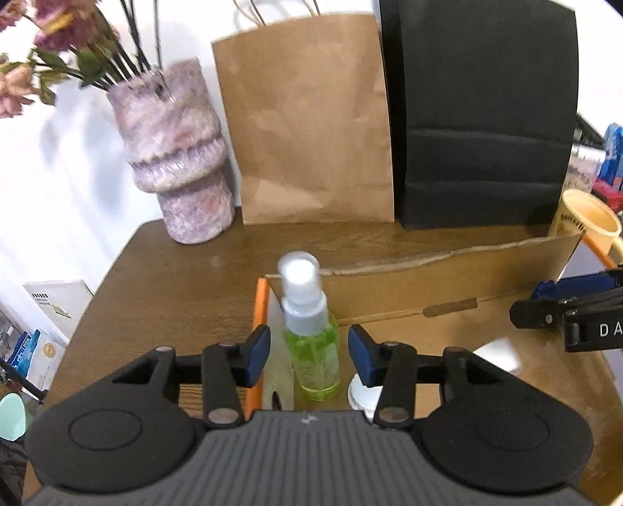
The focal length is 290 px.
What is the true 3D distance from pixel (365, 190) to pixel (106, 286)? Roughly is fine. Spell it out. thirty-nine centimetres
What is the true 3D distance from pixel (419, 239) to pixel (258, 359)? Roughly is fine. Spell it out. twenty-nine centimetres
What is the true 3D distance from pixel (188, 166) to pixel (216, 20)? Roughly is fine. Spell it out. twenty-one centimetres
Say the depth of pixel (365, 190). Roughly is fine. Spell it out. thirty-five centimetres
